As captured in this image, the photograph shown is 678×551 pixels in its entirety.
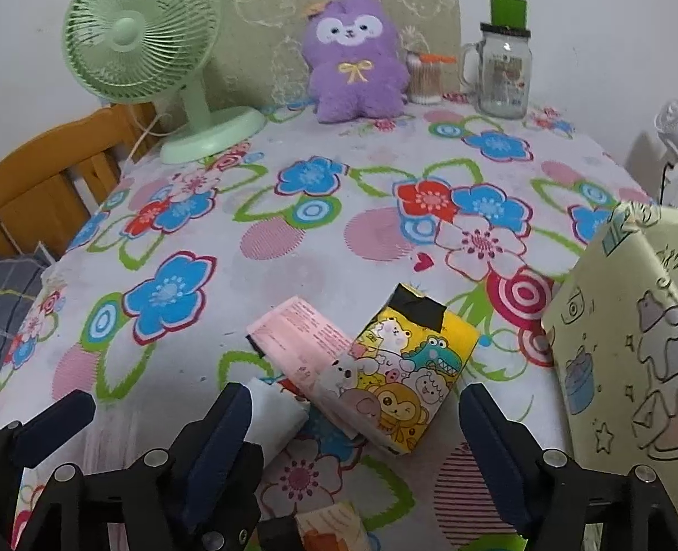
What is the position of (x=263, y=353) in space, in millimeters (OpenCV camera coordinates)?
(-45, 45, 195)

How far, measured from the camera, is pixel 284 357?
179 mm

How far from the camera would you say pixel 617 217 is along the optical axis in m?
0.10

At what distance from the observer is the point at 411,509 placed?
0.12 m

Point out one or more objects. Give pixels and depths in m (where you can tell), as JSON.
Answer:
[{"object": "flowered tablecloth", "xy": [302, 263], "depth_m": 0.243}, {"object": "yellow cartoon-animal packet", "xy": [407, 368], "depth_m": 0.145}, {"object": "pink printed packet", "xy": [302, 343], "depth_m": 0.185}, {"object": "pale green cartoon-print bag", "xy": [652, 363]}]

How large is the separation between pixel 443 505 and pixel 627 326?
10.8cm

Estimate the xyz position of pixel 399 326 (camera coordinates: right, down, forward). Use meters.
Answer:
(0.029, 0.024, 0.159)

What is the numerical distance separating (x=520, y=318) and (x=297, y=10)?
542 mm

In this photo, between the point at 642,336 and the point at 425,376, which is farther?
the point at 425,376

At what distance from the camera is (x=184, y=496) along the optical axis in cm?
6.0

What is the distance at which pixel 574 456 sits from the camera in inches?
4.61

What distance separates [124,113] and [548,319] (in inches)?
26.99

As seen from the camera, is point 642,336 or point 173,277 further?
point 173,277

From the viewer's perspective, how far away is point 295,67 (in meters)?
0.50

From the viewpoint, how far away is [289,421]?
14.8 cm

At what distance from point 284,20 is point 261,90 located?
13.4cm

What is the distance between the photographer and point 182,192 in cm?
36.0

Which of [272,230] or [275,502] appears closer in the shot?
[275,502]
